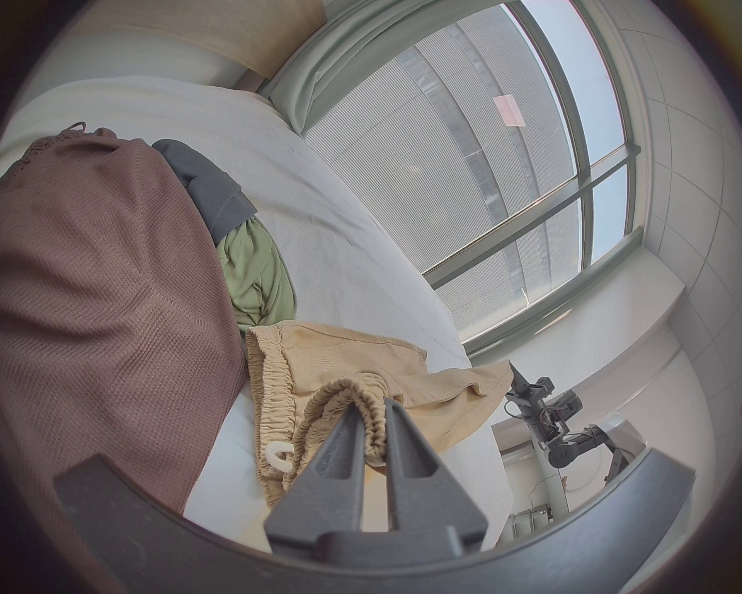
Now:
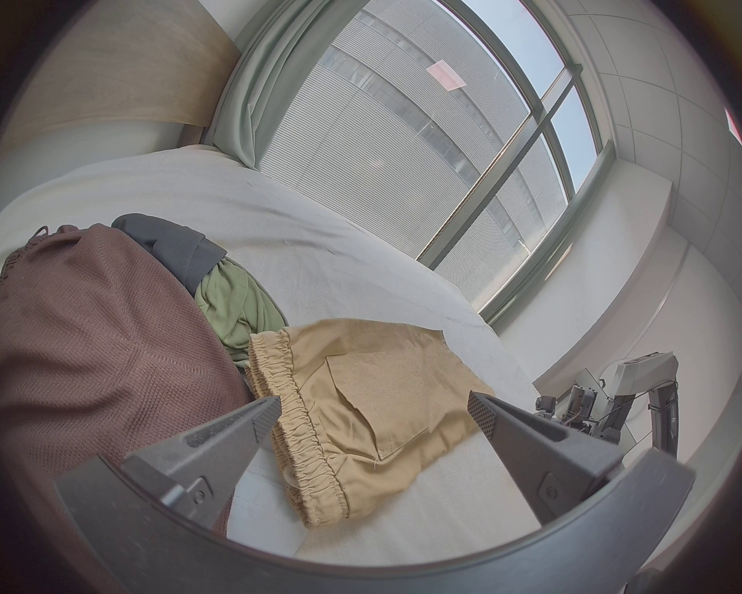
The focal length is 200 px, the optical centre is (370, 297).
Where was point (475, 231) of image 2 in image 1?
[485, 267]
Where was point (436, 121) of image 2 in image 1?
[484, 150]
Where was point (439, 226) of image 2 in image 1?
[454, 250]
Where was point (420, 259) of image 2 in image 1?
[425, 275]
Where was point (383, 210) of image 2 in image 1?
[408, 218]
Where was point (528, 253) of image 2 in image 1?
[527, 303]
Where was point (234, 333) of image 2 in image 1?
[245, 296]
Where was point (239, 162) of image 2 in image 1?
[288, 124]
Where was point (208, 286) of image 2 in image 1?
[233, 241]
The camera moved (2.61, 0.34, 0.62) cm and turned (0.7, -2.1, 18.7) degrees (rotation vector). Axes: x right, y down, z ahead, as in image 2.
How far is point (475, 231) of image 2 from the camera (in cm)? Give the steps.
Match in image 1: (485, 267)
Lens distortion: too large to triangulate
Depth ≈ 140.8 cm
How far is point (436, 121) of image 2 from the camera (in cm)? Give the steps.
Match in image 1: (484, 150)
Lens distortion: too large to triangulate
Depth ≈ 94.3 cm
